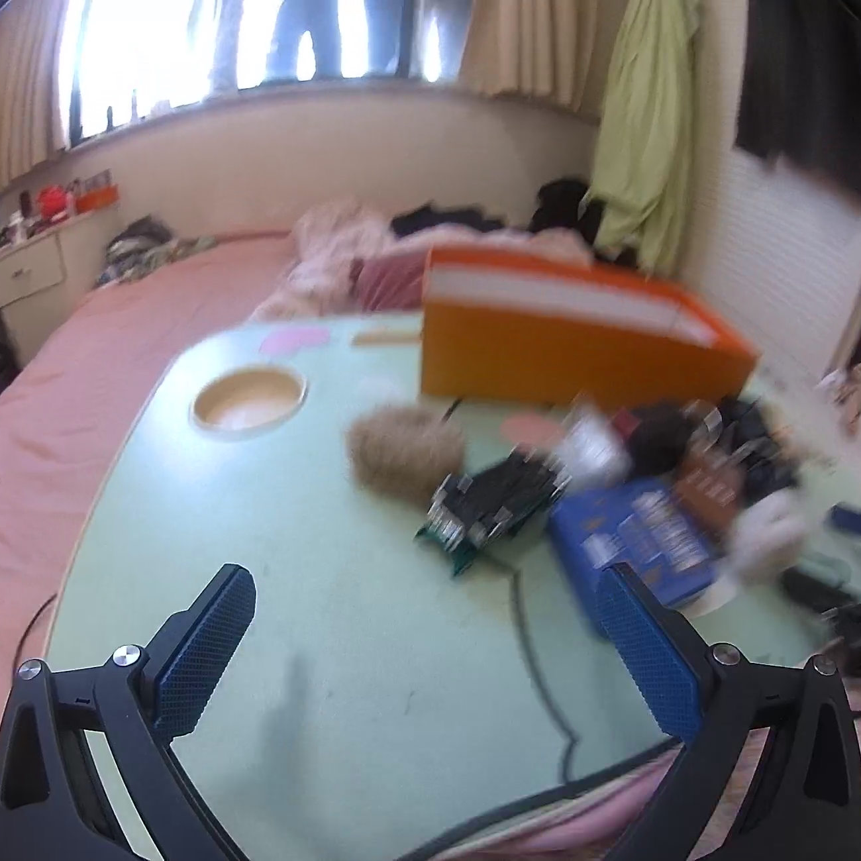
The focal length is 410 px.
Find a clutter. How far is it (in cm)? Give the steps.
Location: (404, 452)
Opposite edges: (347, 432), (462, 469)
Apparent size = √((462 − 347)² + (469 − 432)²) = 121 px
Actual size ≈ 5.7 cm
Depth = focal length × actual size ÷ apparent size = 410 × 5.7 ÷ 121 = 19.3 cm
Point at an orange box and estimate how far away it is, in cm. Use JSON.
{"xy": [514, 327], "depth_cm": 22.8}
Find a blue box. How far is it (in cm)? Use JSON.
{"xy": [636, 524], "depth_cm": 16.1}
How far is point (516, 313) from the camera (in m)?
0.222
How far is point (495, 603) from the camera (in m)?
0.162
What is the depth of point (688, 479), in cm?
18.6
